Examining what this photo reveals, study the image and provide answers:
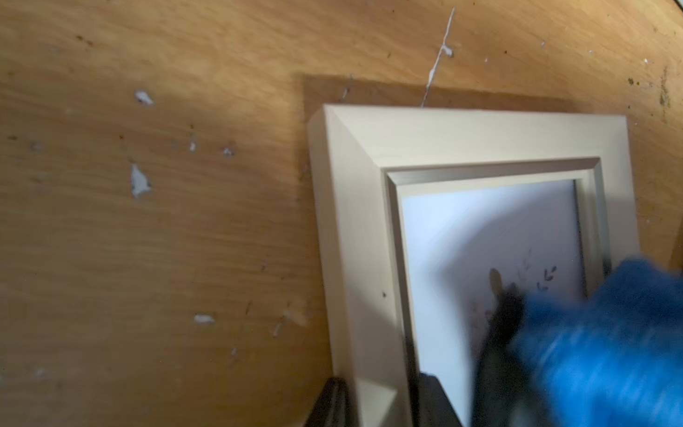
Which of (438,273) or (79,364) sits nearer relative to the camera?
(79,364)

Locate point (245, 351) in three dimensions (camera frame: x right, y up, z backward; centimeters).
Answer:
(-2.7, -3.8, -9.5)

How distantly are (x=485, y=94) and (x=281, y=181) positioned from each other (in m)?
0.093

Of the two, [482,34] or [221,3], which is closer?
[221,3]

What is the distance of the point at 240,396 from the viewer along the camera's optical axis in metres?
0.094

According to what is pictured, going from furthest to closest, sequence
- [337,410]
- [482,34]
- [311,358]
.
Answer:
[482,34] > [311,358] > [337,410]

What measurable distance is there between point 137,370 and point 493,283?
0.114 meters

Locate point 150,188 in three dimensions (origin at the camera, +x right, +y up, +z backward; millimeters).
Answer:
(-50, 6, -88)

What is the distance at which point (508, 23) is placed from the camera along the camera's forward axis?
13.3 centimetres

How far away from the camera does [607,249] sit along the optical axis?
0.408 ft

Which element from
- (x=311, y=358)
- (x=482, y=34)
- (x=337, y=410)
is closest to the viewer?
(x=337, y=410)

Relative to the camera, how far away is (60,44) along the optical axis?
0.083 m

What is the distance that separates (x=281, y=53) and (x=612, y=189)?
5.69 inches

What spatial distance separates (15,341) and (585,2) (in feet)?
0.827

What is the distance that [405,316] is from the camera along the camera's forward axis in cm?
8.8

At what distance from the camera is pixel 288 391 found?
0.098 meters

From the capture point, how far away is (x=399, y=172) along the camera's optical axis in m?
0.092

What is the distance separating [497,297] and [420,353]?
0.124ft

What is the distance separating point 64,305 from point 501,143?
0.131 metres

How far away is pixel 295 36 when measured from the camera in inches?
4.00

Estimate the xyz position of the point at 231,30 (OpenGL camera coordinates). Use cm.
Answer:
(-3.2, 5.0, -9.6)

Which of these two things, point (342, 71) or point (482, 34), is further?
point (482, 34)

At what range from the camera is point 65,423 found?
82mm
